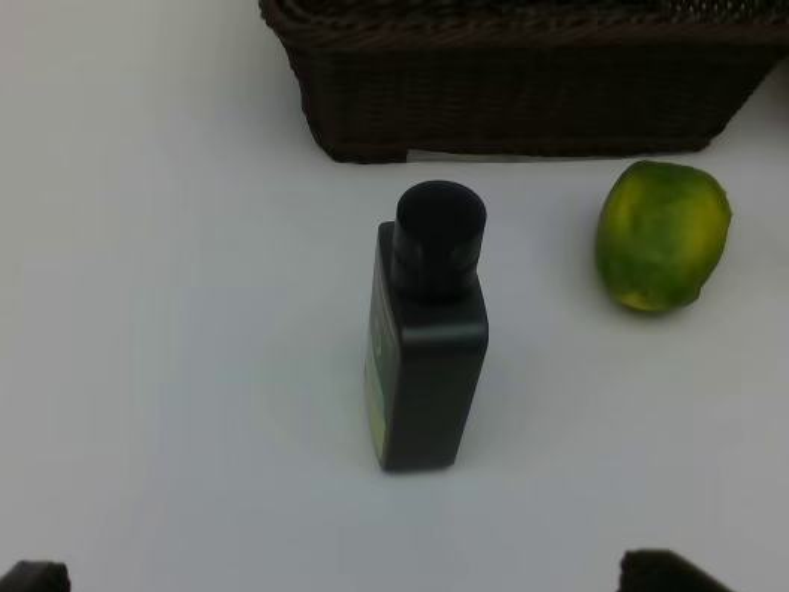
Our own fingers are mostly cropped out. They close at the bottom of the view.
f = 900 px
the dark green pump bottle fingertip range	21.9 cm
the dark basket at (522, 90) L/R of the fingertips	Right
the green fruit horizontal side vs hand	Right
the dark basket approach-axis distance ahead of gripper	39.7 cm
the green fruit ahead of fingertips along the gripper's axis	31.9 cm
